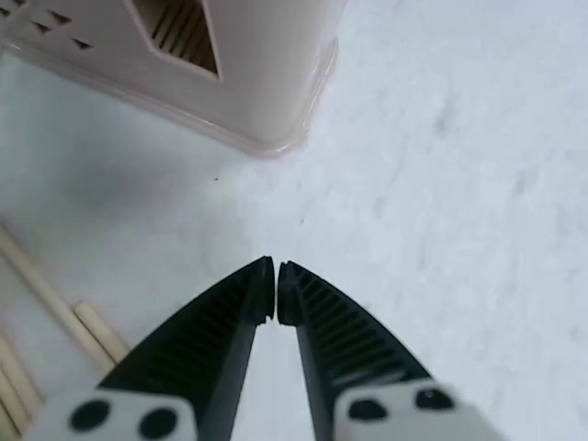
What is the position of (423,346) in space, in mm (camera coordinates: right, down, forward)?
(58, 58, 182)

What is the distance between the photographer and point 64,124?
185mm

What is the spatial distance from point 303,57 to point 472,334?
14.0 cm

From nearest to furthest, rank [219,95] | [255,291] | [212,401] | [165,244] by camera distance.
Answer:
[212,401]
[255,291]
[219,95]
[165,244]

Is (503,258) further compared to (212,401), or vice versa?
(503,258)

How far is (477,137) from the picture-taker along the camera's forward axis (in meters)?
0.199

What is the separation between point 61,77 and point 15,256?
0.081 meters

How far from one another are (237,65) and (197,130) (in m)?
0.074

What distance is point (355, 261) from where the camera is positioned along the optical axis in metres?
0.186

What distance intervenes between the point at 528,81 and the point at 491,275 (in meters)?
0.098

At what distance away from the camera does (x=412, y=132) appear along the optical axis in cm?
19.7

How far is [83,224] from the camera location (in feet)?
0.587

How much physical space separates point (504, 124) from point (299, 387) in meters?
0.155

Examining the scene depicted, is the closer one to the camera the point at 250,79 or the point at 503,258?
the point at 250,79

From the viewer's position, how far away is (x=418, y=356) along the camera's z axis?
0.182 meters

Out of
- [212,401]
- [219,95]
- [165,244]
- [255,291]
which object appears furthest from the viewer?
[165,244]

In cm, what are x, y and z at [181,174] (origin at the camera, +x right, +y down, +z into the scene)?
(-4.8, -1.8, 18.6)

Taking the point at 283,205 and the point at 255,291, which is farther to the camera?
the point at 283,205

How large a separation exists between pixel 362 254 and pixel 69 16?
0.141m

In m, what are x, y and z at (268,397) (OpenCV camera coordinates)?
(-0.009, 0.076, 0.174)

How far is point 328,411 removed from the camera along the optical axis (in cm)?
7.5

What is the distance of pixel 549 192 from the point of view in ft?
0.649

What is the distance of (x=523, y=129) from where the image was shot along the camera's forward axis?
0.662 feet
